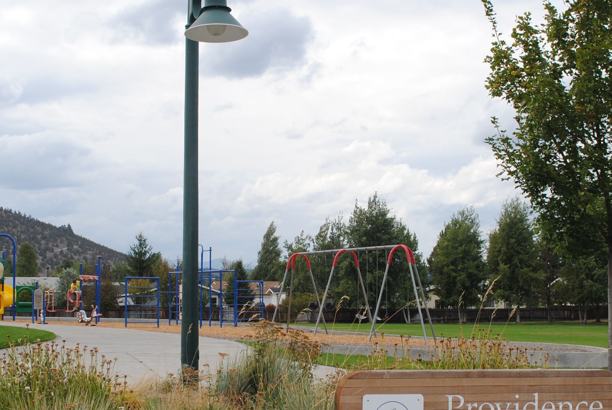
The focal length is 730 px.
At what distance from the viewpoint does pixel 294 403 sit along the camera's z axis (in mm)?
5449

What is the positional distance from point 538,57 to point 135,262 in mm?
46641

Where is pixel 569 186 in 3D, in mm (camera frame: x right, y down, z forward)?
(3745, -256, 10496)

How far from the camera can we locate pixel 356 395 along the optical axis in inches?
152

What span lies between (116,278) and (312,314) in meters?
29.4

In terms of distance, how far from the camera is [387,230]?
47.9m

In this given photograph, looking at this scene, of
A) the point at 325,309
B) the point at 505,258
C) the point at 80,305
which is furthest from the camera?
the point at 505,258

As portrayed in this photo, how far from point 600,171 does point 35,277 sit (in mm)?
66253

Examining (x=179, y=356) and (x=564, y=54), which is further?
(x=179, y=356)

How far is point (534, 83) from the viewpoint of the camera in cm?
1049

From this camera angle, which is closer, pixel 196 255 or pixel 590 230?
pixel 196 255

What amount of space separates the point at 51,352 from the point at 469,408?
12.7 ft

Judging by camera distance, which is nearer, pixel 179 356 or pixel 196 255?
pixel 196 255

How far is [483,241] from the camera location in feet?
188

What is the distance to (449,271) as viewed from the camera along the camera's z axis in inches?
2172

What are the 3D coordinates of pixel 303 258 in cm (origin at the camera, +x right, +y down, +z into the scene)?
(-18, 307, 4149)

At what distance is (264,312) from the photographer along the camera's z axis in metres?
32.9

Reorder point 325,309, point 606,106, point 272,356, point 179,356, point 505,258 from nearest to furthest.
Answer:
point 272,356 → point 606,106 → point 179,356 → point 325,309 → point 505,258

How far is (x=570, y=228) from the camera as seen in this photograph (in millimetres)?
10923

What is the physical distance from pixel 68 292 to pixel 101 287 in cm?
839

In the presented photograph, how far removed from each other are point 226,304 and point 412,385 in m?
37.7

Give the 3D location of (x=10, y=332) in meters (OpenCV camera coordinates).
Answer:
(-7.56, 3.26, 18.29)

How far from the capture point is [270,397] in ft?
20.5
